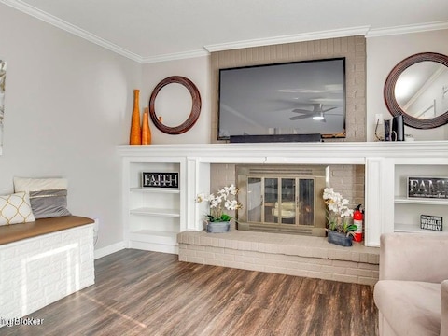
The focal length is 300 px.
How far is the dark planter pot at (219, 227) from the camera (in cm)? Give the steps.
Endpoints: (205, 227), (230, 227)
True span ≈ 26.6 cm
Span in the image = 230 - 205 = 25 px
Depth = focal length * true span / span in the image = 300 * 26.6 / 25 = 319.2 cm
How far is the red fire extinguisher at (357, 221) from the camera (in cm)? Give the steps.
Endpoints: (359, 204), (359, 242)
True span ≈ 37.4 cm
Span in the image = 242 - 204 = 38 px
Depth = focal length * true span / span in the image = 300 * 37.4 / 38 = 295.3 cm
